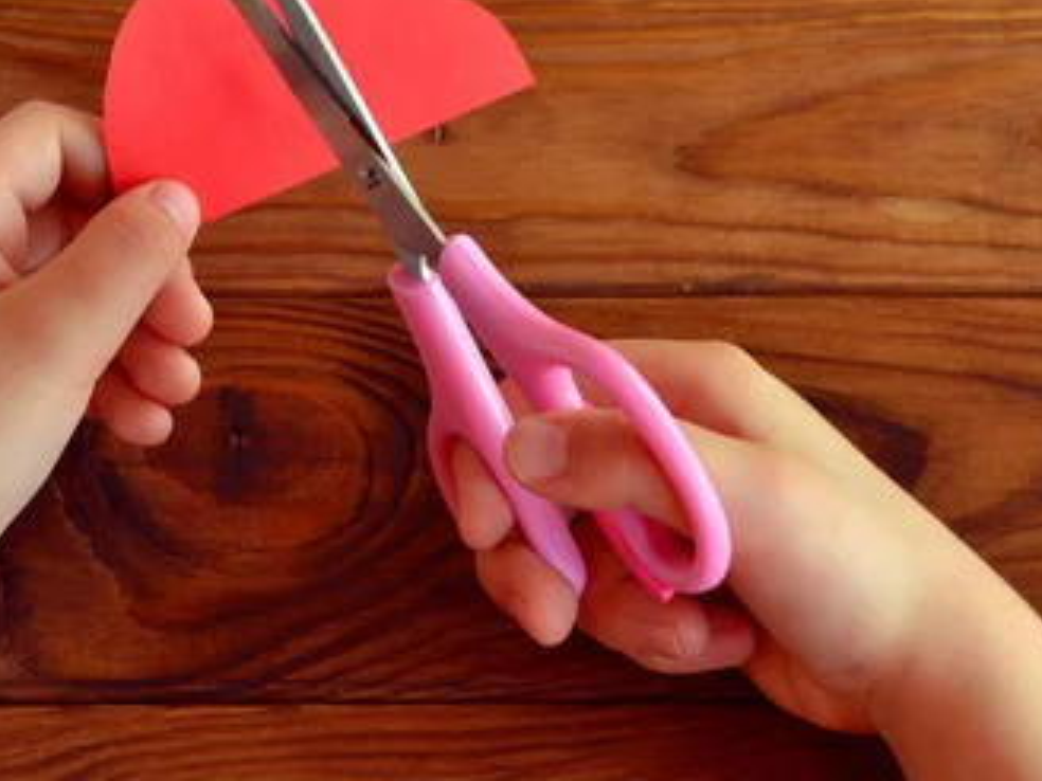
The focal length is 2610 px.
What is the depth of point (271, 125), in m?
0.552
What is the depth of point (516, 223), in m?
0.606
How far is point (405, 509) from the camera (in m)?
0.577
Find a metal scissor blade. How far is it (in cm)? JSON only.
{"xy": [328, 109], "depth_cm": 53.0}
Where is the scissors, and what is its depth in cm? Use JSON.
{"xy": [474, 306], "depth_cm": 52.7}
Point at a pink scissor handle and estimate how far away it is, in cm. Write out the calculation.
Location: (557, 388)
Edges: (408, 274), (716, 585)
Apparent size = sqrt((716 - 408)**2 + (585 - 274)**2) = 438 px
Actual size ~ 8.8 cm
Distance = focal length * actual size / apparent size = 2610 * 8.8 / 438 = 52.4 cm
